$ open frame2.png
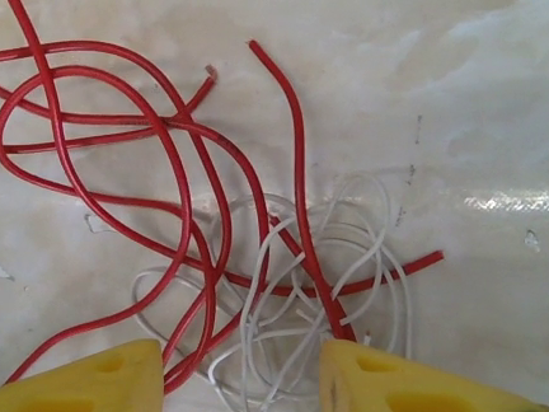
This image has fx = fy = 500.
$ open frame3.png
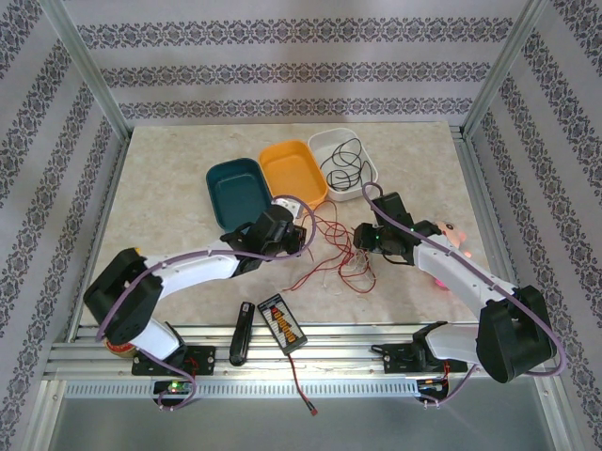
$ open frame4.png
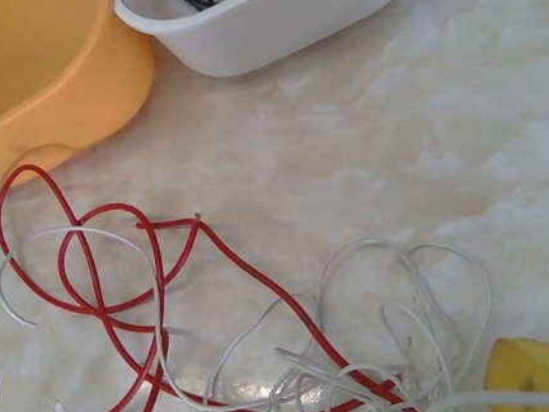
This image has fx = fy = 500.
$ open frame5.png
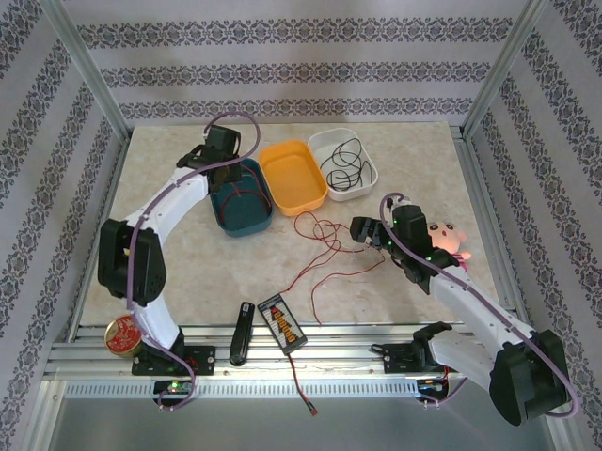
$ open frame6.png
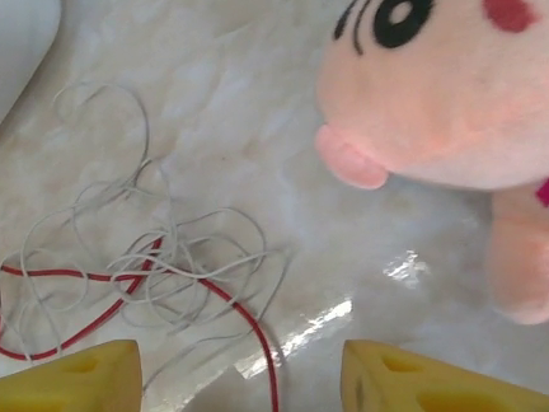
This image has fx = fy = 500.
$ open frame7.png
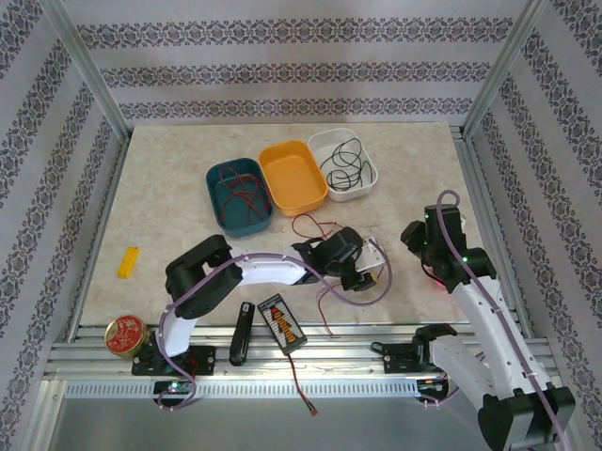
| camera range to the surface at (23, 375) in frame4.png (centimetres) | 25.7 |
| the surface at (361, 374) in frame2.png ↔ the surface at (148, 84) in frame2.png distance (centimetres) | 14.4 |
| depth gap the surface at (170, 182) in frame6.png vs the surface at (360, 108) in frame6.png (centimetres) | 10.5 |
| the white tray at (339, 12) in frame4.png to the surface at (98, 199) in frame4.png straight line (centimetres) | 16.5 |
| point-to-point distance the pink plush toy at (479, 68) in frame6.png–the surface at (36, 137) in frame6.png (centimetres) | 26.9 |
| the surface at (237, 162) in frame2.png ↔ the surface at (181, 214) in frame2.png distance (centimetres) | 3.0 |
